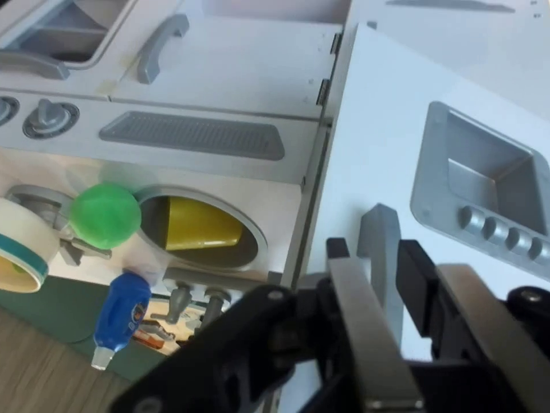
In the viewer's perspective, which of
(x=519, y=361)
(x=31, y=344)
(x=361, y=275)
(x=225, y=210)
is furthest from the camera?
(x=31, y=344)

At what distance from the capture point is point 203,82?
1.610 feet

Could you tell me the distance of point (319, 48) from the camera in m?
0.513

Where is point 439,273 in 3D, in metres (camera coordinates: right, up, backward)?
(0.054, -0.022, -0.136)

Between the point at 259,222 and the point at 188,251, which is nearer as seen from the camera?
the point at 259,222

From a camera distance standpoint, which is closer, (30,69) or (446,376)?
(446,376)

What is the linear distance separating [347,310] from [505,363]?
0.035m

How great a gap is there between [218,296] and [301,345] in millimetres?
461

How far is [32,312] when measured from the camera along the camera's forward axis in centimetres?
250.9

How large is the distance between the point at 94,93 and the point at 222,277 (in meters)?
0.267

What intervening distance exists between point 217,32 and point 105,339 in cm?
43.3

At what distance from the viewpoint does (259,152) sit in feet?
1.330

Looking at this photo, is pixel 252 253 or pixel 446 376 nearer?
pixel 446 376

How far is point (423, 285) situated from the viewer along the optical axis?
0.465ft

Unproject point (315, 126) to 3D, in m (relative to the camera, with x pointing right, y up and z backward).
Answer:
(0.042, 0.081, -0.424)

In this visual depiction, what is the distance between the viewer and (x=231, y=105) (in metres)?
0.461

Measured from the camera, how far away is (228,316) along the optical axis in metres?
0.106

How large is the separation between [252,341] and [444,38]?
52.3 cm

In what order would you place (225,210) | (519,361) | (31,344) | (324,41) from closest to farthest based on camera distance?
(519,361) < (225,210) < (324,41) < (31,344)

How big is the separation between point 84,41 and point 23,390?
2571mm

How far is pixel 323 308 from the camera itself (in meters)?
0.113

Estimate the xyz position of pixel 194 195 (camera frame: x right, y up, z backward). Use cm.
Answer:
(-7.9, 1.0, -41.9)

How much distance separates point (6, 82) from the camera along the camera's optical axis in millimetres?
514
